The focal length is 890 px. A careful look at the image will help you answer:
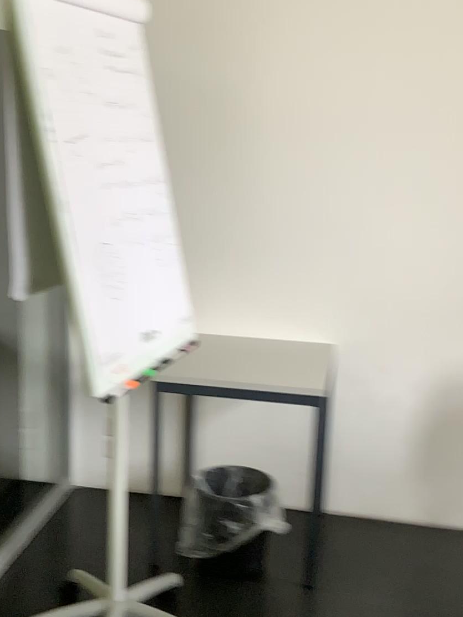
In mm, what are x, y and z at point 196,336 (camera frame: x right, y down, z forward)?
(-131, 102, 3246)

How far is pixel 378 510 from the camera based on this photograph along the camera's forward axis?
11.9 ft

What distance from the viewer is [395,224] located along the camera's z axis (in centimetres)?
338

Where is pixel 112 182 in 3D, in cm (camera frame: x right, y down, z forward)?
(-33, -35, 244)

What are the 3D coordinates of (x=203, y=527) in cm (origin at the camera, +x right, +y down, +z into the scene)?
(-10, 78, 314)

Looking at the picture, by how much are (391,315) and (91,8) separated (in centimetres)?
172

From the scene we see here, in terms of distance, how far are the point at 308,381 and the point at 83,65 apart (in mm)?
1312

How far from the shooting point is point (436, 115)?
3.27 metres

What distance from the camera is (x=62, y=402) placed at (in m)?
3.82

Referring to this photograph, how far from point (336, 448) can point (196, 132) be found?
1.38m

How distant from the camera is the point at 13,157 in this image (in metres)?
3.33

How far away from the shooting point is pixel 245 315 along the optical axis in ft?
11.7

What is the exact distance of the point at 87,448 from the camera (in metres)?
3.87

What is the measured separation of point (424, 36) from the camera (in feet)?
10.6

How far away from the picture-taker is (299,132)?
337 cm

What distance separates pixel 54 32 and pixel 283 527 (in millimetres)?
2183
